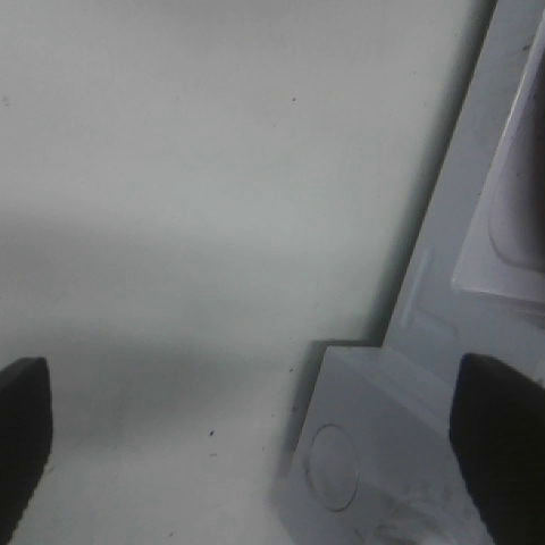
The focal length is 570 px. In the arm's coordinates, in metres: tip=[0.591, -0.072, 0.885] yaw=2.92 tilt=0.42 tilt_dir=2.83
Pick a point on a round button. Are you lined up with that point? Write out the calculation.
Round button: at (329, 467)
Spot straight below the gripper: (114, 209)
Gap right in the picture ≈ 0.078 m
Gap up in the picture ≈ -0.117 m
Picture right, in the arm's axes = (cos(yaw), sin(yaw)) = (cos(2.92), sin(2.92)) = (-0.976, 0.220)
Picture up, in the arm's axes = (-sin(yaw), cos(yaw)) = (-0.220, -0.976)
Move = gap right × picture right + gap up × picture up = 0.078 × (-0.976, 0.220) + (-0.117) × (-0.220, -0.976) = (-0.050, 0.131) m
Target = tip + move = (0.591, -0.072) + (-0.050, 0.131) = (0.541, 0.059) m
Distance to move = √((-0.050)² + 0.131²) = 0.140 m
Lined up (within 0.02 m)? 0.140 ≥ 0.02, so no
